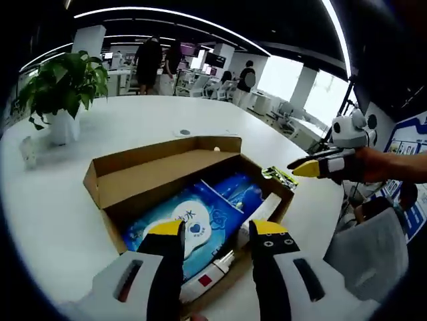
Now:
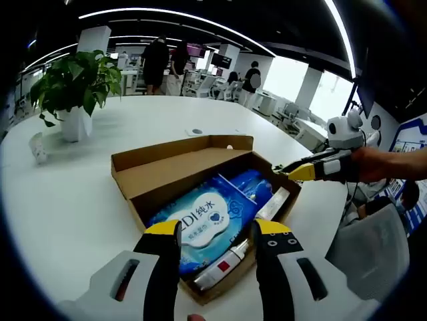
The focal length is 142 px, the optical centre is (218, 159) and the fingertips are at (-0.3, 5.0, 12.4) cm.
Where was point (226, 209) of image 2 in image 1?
[208, 219]
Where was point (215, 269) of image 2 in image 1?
[196, 284]
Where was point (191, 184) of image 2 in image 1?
[171, 191]
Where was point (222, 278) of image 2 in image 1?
[203, 293]
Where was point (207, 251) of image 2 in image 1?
[185, 265]
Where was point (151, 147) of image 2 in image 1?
[134, 150]
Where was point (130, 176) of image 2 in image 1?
[108, 182]
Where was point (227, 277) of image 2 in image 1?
[208, 291]
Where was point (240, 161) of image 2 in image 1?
[226, 165]
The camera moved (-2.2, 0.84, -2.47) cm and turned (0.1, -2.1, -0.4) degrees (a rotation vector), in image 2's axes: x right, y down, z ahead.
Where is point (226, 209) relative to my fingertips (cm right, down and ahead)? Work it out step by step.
Match in image 1: (208, 219)
Lens distortion: too large to triangulate
Depth by eye ≈ 22.6 cm
Right of the camera ≈ 1.3 cm
Down from the camera ≈ 8.3 cm
Offset = (right, down, depth) - fingertips = (1.3, 8.3, 22.6) - (-0.3, 5.0, 12.4) = (1.6, 3.3, 10.2) cm
Between the fingers? no
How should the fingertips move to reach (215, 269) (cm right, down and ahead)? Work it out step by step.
Match in image 1: (196, 284)
Lens distortion: too large to triangulate
Depth by eye ≈ 15.8 cm
Right of the camera ≈ -0.4 cm
Down from the camera ≈ 15.8 cm
Offset = (right, down, depth) - fingertips = (-0.4, 15.8, 15.8) - (-0.3, 5.0, 12.4) = (-0.1, 10.8, 3.4) cm
Between the fingers? no
